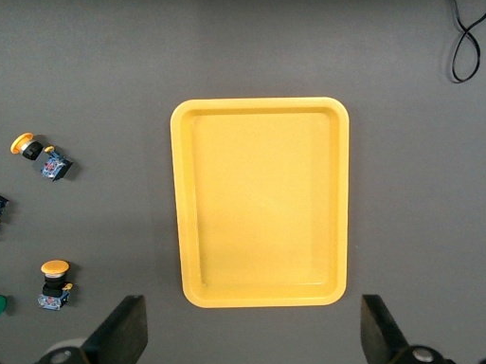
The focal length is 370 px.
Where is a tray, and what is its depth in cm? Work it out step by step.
Position in the image: (261, 163)
Edge pixels: (259, 99), (262, 306)
Apparent span = √((262 − 259)² + (306 − 99)²) = 207 px
Real span ≈ 33.2 cm
Distance from the camera = focal length × real span / apparent span = 370 × 33.2 / 207 = 59.3 cm
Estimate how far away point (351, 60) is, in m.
0.556
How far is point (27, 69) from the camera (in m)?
0.561
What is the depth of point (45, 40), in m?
0.553
